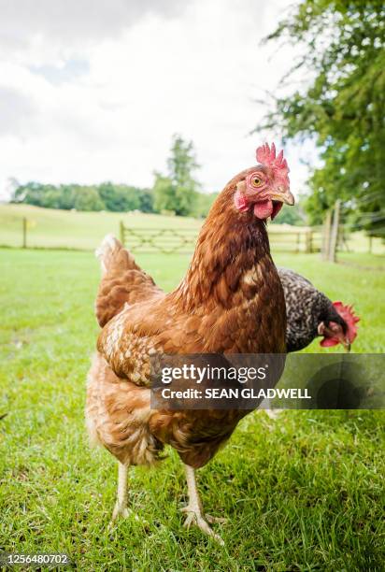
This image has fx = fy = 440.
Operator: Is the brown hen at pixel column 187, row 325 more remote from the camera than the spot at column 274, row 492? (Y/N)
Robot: N.
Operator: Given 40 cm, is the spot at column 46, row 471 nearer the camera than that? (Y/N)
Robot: N.
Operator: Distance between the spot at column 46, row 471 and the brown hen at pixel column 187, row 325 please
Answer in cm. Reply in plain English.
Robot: Straight-line distance, the spot at column 46, row 471 to the brown hen at pixel column 187, row 325: 31.0 cm.
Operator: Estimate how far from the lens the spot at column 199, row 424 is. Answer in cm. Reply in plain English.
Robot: The distance between the lens and the spot at column 199, row 424 is 42.2 cm.
